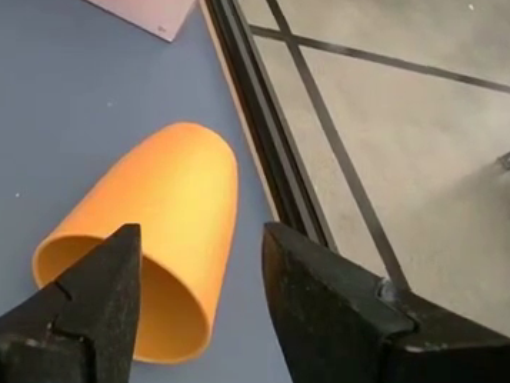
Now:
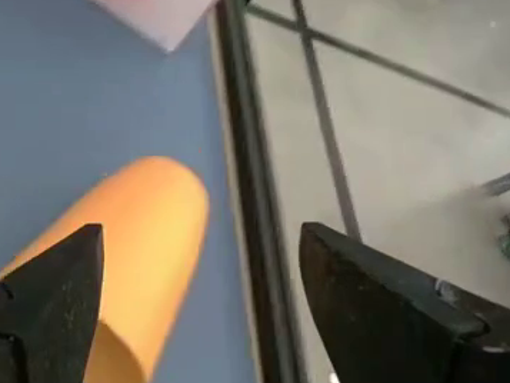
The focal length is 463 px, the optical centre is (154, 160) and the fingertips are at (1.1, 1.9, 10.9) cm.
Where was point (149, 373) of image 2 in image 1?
[211, 323]
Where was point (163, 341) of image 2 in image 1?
[219, 293]
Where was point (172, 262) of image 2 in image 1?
[212, 217]
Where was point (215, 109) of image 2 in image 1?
[222, 85]
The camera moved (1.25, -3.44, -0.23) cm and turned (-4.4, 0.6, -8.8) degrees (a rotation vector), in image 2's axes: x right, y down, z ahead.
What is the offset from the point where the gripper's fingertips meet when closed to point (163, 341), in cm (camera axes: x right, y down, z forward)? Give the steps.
In image 1: (219, 293)
Lens distortion: small
Without the rotation = (219, 293) rotated by (4.4, -0.6, 8.8) degrees = (195, 263)
Parallax in y = 263 - 341 = -78 px
Pixels from centre = 263 - 160 = 103 px
Depth = (focal length × move down - pixels from centre × move ahead) / parallax = (463 × (-3.44) - 103 × (-0.23)) / (-78) = (-1592.72 - (-23.69)) / (-78) = -1569.03 / (-78) = 20.1 cm
Right of the camera = (x - centre x) × depth / focal length = (163 - 154) × 20.1 / 463 = 0.4 cm
Down from the camera = (y - centre y) × depth / focal length = (341 - 160) × 20.1 / 463 = 7.9 cm
Offset = (right, down, depth) - fingertips = (0.4, 7.9, 20.1) - (1.1, 1.9, 10.9) = (-0.7, 6.0, 9.2) cm
If I closed now, would that point be between the fingertips? no
